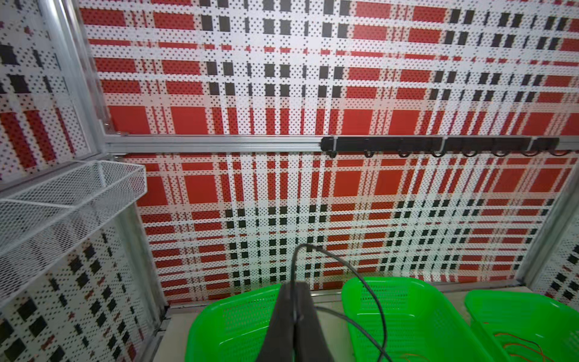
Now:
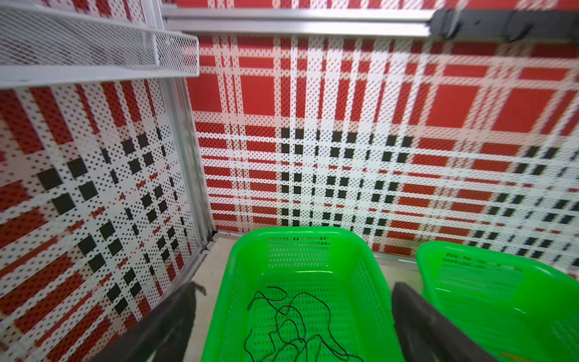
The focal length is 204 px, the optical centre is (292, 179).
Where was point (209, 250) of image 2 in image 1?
[164, 331]
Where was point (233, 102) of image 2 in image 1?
[178, 195]
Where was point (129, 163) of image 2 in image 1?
[77, 280]
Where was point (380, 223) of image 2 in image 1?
[316, 266]
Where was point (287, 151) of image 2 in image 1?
[232, 226]
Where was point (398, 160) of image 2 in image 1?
[320, 221]
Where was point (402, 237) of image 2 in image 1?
[334, 273]
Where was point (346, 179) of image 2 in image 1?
[285, 239]
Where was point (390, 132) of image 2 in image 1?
[310, 203]
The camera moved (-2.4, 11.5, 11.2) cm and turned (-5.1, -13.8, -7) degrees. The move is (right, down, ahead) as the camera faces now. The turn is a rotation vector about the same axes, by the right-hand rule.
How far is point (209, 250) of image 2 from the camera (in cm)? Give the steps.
Same point in image 1: (164, 331)
Lens distortion: small, but non-square pixels can throw off triangulation
Depth by eye ≈ 52.3 cm
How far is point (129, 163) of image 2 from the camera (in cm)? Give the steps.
Same point in image 1: (77, 280)
Lens distortion: small, but non-square pixels can throw off triangulation
Depth by eye ≈ 34.5 cm
